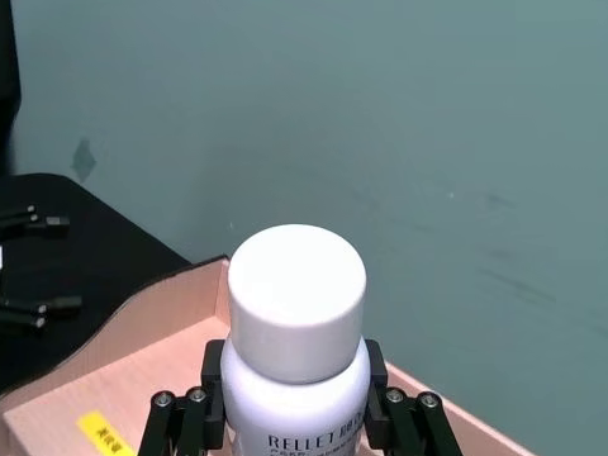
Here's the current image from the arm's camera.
[request] What is the direct line distance between the spot at (405,348) and the spot at (464,39)?
(a) 27.9 centimetres
(b) 13.0 centimetres
[reply] a
[request] what is distance of the spot at (464,39) to the camera
(a) 38.5 centimetres
(b) 19.8 centimetres
(c) 10.2 centimetres
(d) 5.2 centimetres
[reply] a
[request] From the spot at (271,208), how far is the spot at (487,38)?
(a) 27.5 centimetres
(b) 42.2 centimetres
[reply] a
[request] Tell me how far into the scene the spot at (271,208) sits, measured from the camera.
(a) 55.1 centimetres
(b) 31.7 centimetres
(c) 18.3 centimetres
[reply] a
